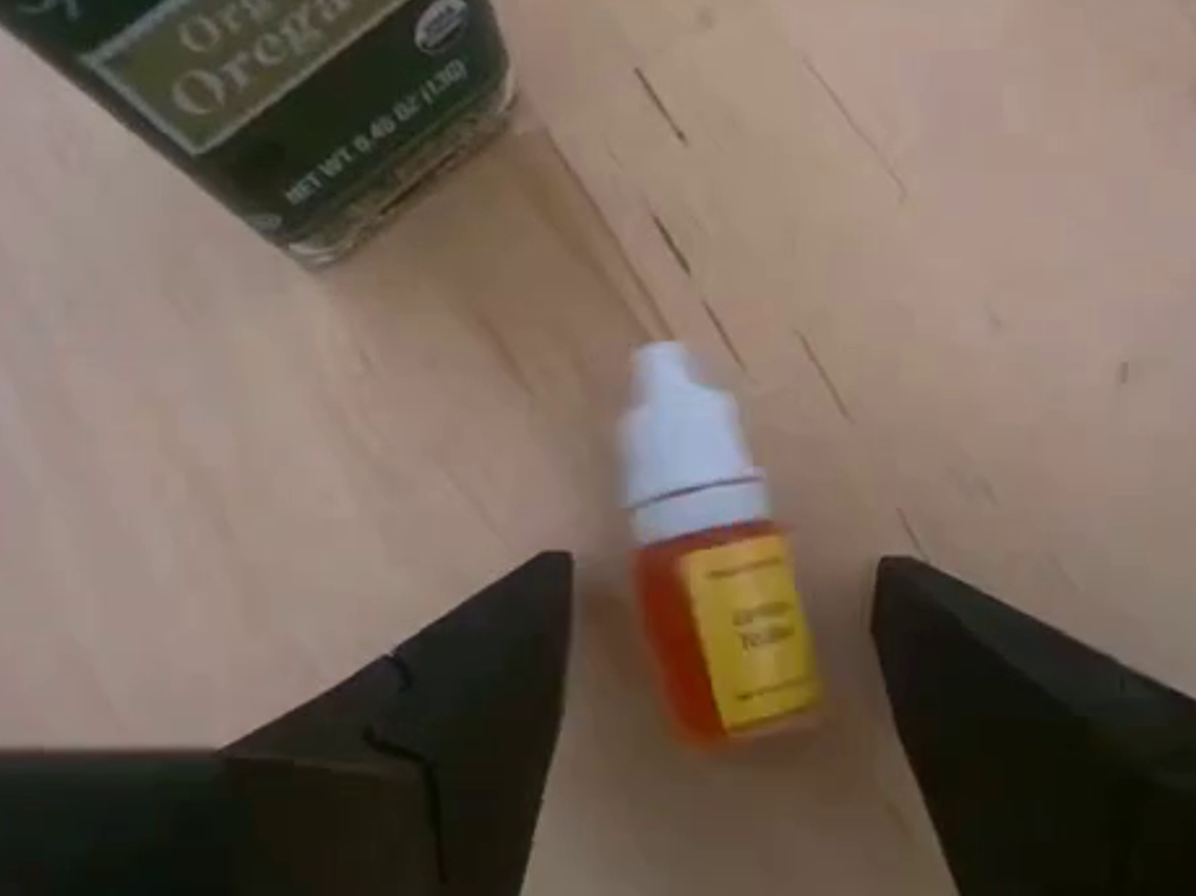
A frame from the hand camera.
To spot the green-lidded jar near the beginning of an edge-to-edge sweep of the photo, should the sweep begin at the right or left edge? Return JSON.

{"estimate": "left"}

To put the green-lidded jar at the image centre by turning the camera, should the camera turn right or left? Return JSON.

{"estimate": "left"}

